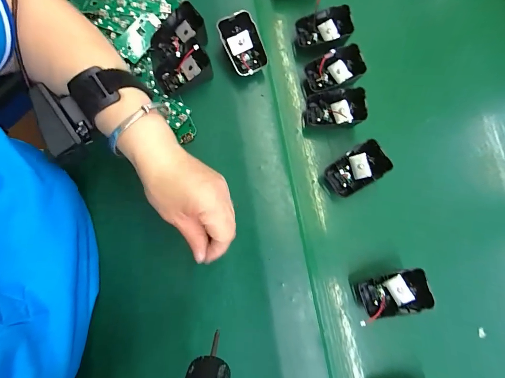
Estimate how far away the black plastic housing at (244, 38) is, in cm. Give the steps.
Opposite edges: (231, 14), (254, 74)
Actual span ≈ 7.9 cm
Apparent span = √((254 - 231)² + (74 - 14)²) = 64 px
Focal length ≈ 290 px
Distance from the camera = focal length · actual span / apparent span = 290 · 7.9 / 64 = 35.8 cm
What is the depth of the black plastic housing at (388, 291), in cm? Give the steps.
Opposite edges: (356, 302), (428, 284)
Actual span ≈ 8.2 cm
Apparent span = √((428 - 356)² + (302 - 284)²) = 74 px
Distance from the camera = focal length · actual span / apparent span = 290 · 8.2 / 74 = 32.1 cm
